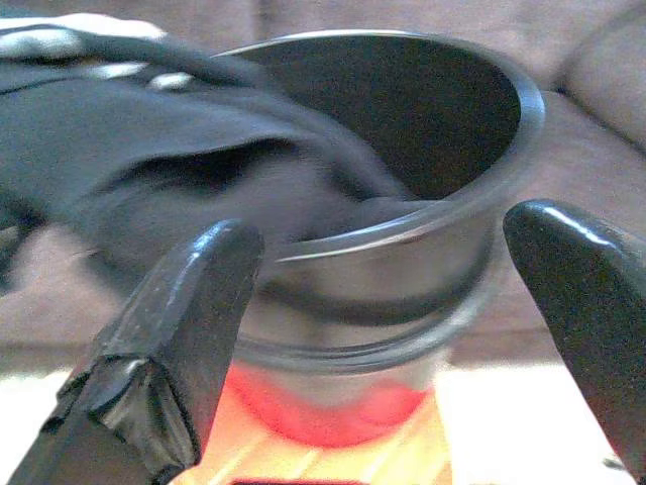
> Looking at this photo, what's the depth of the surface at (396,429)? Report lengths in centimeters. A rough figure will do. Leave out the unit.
39
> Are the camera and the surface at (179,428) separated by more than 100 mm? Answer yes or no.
No.
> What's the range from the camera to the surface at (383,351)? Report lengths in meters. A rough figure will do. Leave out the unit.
0.22
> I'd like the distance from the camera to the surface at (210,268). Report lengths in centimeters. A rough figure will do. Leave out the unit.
7
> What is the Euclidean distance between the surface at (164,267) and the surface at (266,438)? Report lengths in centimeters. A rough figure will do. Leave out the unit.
37
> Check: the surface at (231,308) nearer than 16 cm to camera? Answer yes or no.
Yes.
